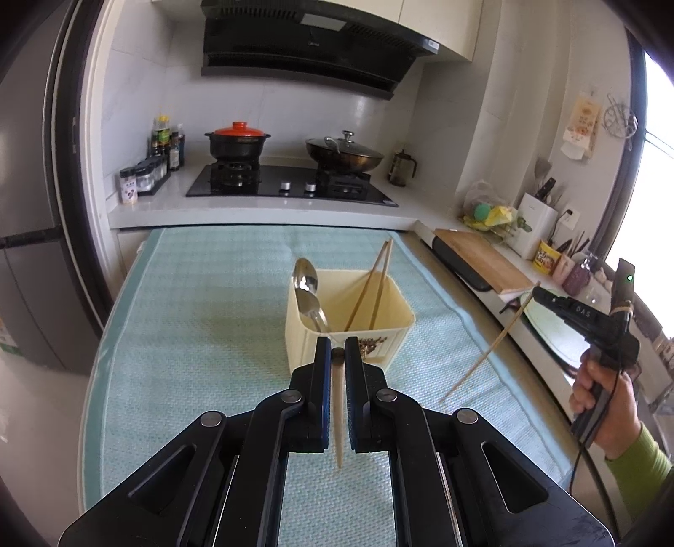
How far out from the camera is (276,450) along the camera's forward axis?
0.056 metres

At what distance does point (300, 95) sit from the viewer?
0.993m

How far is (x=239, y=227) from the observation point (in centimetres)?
70.0

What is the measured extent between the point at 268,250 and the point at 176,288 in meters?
0.256

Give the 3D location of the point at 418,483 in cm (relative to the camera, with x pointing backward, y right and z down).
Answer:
(-4.3, 1.9, 4.7)

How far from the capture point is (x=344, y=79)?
0.920 metres

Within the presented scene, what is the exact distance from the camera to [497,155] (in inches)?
35.60

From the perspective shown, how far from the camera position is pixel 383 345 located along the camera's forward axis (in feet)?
1.116

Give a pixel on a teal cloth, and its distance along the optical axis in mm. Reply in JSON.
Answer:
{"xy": [202, 337], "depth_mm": 394}

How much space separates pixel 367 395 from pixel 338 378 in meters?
0.044

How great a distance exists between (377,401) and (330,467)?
11.10 inches

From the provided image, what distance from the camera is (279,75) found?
0.846m

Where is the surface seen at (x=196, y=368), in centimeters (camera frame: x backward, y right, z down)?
(-34.5, -21.5, 13.8)

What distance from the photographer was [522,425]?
341mm

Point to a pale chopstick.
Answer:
(338, 421)

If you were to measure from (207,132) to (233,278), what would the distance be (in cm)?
88.9

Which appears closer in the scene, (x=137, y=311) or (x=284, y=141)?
(x=137, y=311)

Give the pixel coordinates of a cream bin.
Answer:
(350, 333)

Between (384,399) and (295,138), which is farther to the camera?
(295,138)
